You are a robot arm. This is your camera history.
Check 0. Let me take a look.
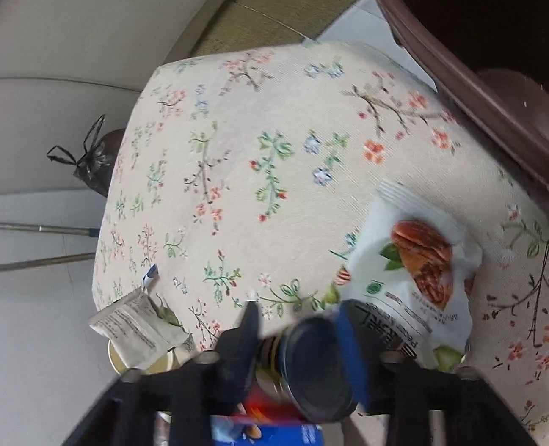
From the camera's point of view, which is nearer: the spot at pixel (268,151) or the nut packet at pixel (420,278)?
The nut packet at pixel (420,278) is closest.
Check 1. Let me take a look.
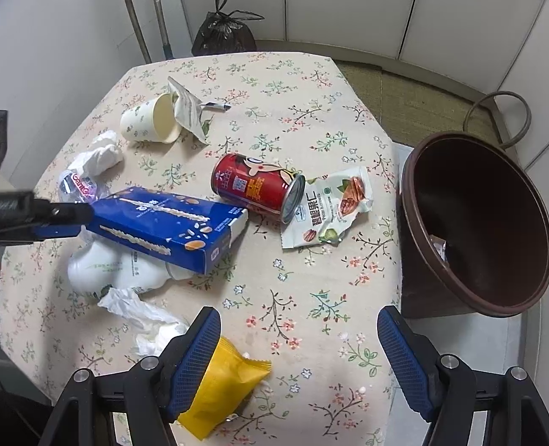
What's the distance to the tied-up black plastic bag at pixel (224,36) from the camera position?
It's 63.1 centimeters away.
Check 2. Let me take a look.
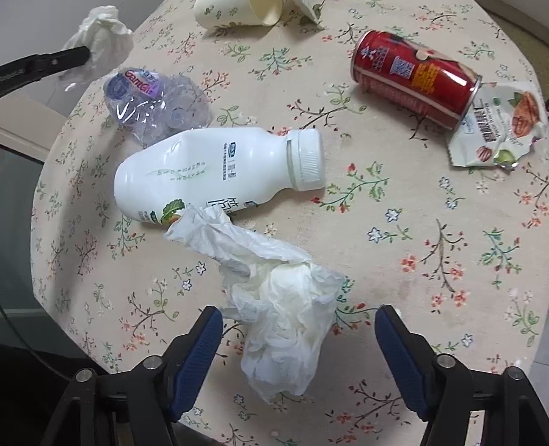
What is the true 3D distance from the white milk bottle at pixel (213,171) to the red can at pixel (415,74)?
About 14.0 centimeters, straight-line.
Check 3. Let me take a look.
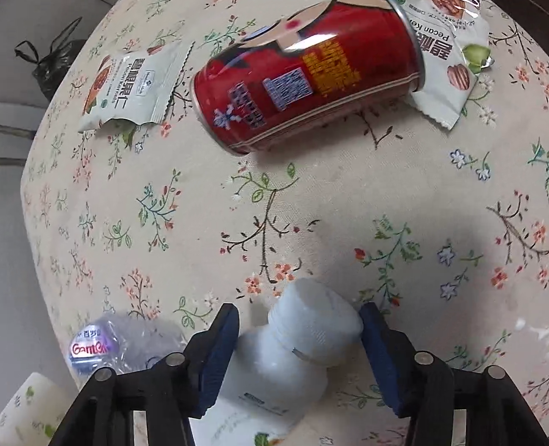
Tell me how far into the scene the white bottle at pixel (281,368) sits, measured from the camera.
I'd estimate 9.0 centimeters.
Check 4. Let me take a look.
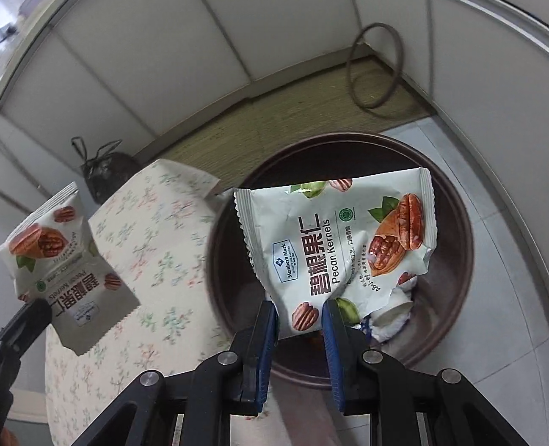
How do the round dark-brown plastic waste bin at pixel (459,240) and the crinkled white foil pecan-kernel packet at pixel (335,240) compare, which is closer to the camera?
The crinkled white foil pecan-kernel packet is closest.
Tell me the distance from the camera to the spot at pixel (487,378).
Roughly 27.6 centimeters.
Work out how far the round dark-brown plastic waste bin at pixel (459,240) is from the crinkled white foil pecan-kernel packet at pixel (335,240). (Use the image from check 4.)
roughly 14.6 centimeters
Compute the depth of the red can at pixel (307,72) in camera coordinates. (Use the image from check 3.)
Approximately 7.5 centimeters.
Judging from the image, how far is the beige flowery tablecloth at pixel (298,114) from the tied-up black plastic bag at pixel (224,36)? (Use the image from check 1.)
They're about 54.1 centimeters apart.
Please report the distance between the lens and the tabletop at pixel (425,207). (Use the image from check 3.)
Maybe 10.3 centimeters.
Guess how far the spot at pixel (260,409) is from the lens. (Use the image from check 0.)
Approximately 8.9 centimeters.
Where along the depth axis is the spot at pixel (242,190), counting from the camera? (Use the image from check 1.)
Around 24.0 centimeters.
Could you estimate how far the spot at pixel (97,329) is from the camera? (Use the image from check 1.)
Estimated at 23.3 centimeters.
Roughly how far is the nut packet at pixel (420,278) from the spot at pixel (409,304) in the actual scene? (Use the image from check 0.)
roughly 1.3 centimeters
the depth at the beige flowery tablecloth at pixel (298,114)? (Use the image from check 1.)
Roughly 34.0 centimeters.
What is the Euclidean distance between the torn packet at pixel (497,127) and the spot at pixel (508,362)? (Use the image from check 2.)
approx 17.6 centimeters
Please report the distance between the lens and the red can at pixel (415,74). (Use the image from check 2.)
12.4 centimeters from the camera.
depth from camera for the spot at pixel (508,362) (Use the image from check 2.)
Somewhere near 10.7 centimeters.
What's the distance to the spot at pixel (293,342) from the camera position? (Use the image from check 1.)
Around 21.7 centimeters.
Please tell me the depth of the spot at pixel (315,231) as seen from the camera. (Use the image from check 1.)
25.1 centimeters from the camera.
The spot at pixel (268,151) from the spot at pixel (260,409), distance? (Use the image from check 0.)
Approximately 13.1 centimeters.
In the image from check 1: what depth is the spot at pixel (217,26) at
Maybe 61.3 centimeters.
